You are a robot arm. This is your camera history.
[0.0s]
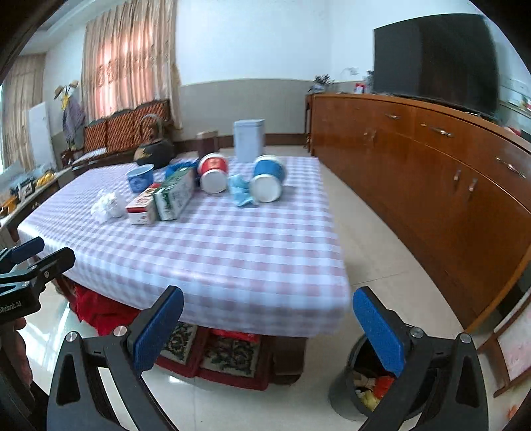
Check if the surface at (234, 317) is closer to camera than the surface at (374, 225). Yes
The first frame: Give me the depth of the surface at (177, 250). Depth: 26.1 centimetres.
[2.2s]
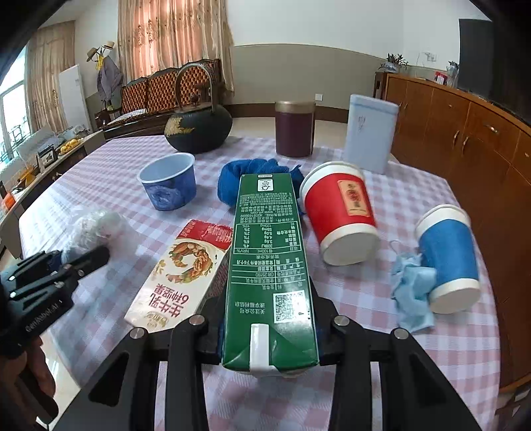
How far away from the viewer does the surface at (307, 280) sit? Its depth is about 8.9 centimetres.
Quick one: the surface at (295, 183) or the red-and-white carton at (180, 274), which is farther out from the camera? The surface at (295, 183) sits farther back.
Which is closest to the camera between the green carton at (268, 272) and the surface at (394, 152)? The closer one is the green carton at (268, 272).
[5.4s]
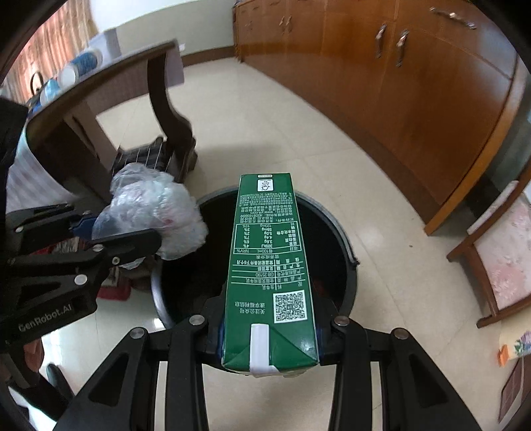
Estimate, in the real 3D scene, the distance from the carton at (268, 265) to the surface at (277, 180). Approximately 6.8 centimetres.
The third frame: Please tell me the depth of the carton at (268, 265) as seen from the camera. The camera is 9.5 centimetres from the carton at (268, 265).
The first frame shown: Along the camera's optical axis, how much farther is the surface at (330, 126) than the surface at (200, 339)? Depth difference is 123.3 centimetres.
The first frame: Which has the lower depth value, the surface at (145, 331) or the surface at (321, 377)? The surface at (145, 331) is the nearer one.
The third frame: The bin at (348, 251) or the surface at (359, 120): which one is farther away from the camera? the surface at (359, 120)
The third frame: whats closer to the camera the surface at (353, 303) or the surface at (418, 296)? The surface at (353, 303) is nearer the lens.
